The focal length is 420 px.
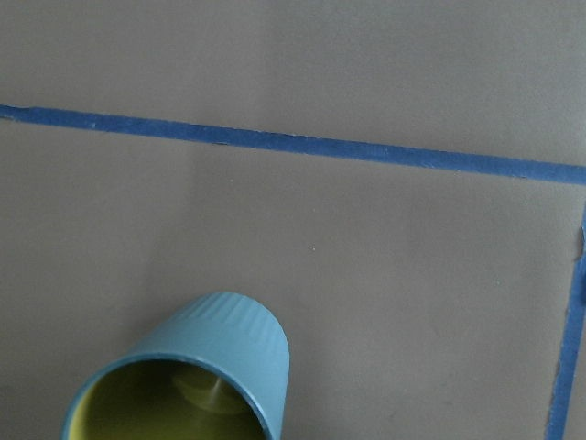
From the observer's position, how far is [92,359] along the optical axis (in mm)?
261

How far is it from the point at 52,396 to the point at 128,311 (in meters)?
0.075

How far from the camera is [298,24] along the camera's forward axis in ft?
0.778

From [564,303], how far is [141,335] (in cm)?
24.7

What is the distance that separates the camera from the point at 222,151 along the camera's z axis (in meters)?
0.245

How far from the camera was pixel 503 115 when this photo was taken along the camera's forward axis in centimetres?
23.3

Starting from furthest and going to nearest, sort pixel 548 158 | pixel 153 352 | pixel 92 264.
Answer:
pixel 92 264, pixel 548 158, pixel 153 352

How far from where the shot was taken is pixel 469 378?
0.807 ft

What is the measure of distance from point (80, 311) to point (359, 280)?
0.171m

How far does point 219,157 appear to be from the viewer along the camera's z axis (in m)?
0.246

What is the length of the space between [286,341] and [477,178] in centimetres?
14.3

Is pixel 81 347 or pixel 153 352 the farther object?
pixel 81 347

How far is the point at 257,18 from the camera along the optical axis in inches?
9.39

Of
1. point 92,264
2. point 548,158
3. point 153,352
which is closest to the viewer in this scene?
point 153,352

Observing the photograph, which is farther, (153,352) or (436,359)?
(436,359)

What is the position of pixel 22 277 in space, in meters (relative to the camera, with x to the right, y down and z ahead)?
(-0.167, 0.036, 0.260)

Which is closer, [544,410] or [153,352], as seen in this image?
[153,352]

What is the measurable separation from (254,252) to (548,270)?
168mm

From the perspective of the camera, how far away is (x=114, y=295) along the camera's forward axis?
25.7 centimetres

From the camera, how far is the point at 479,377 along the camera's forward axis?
0.805 feet

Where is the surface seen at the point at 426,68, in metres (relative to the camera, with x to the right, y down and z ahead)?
(0.073, -0.083, 0.234)

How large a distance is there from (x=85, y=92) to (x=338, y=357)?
0.706 feet

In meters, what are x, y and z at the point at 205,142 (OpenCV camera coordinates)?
(-0.051, -0.044, 0.246)
